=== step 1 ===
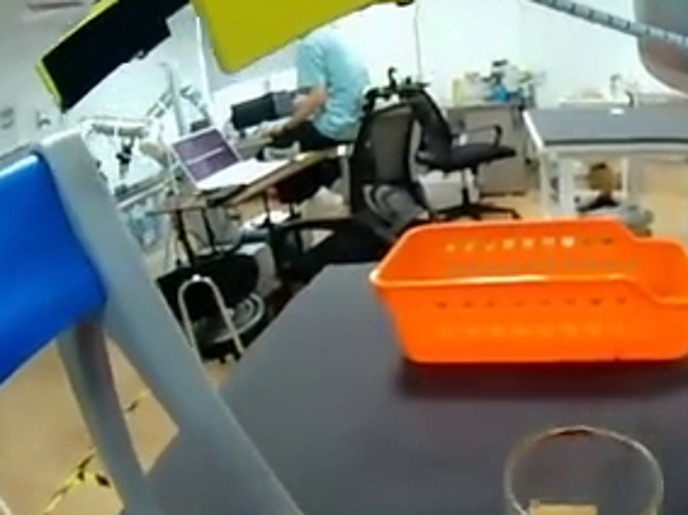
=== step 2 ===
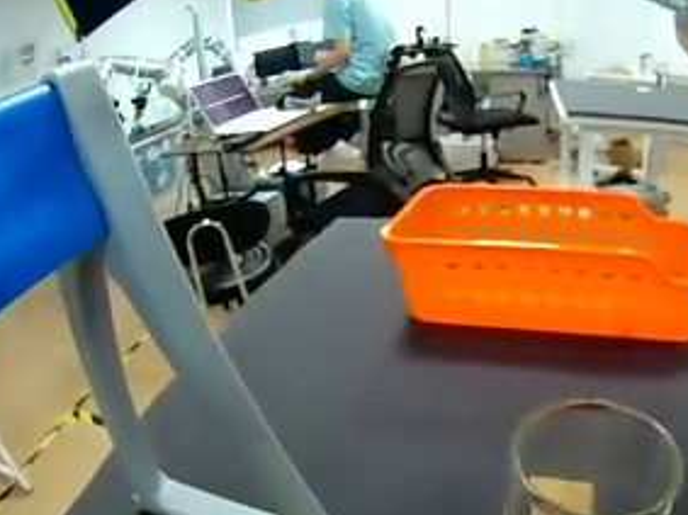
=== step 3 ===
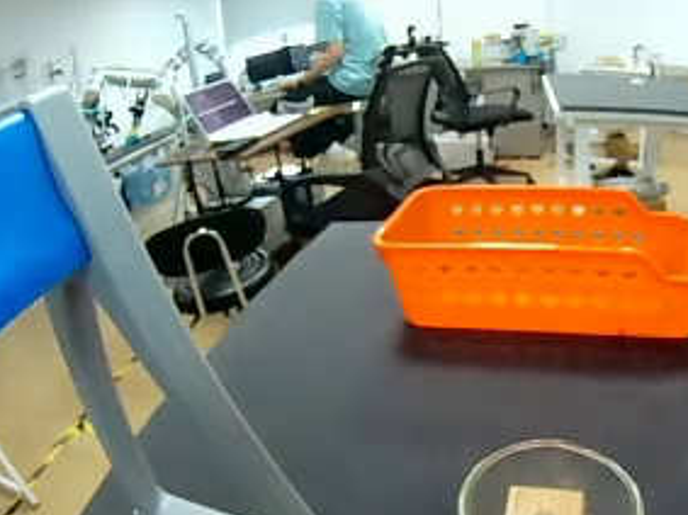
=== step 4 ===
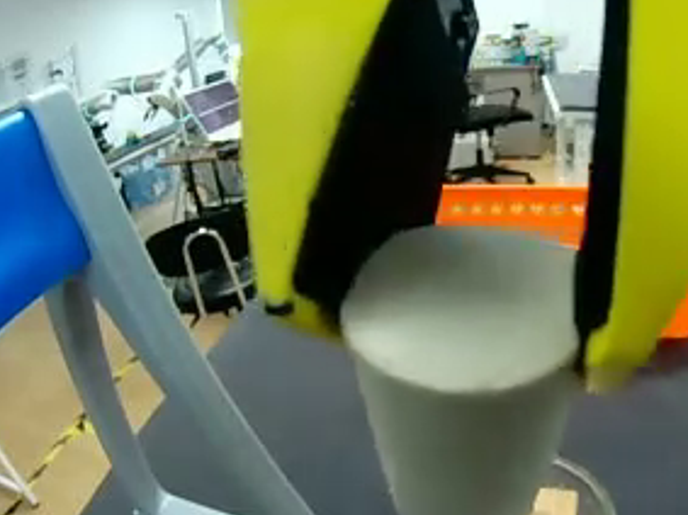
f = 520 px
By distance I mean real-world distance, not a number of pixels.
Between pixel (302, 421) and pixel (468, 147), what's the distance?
3.28 m.

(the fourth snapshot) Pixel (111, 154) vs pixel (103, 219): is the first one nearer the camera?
No.

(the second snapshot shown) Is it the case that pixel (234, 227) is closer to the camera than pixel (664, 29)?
Yes.

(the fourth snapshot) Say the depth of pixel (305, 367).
0.44 m.

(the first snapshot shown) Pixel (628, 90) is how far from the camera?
3.29 m.

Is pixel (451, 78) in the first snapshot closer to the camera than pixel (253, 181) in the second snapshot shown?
No.

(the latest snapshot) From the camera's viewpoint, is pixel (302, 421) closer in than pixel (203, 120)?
Yes.

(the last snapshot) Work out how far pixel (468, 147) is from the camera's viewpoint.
3.43 m.

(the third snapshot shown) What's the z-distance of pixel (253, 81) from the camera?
5.82 m.

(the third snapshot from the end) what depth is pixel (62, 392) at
1.98 m.

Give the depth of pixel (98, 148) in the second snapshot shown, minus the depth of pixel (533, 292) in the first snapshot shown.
-0.20 m.

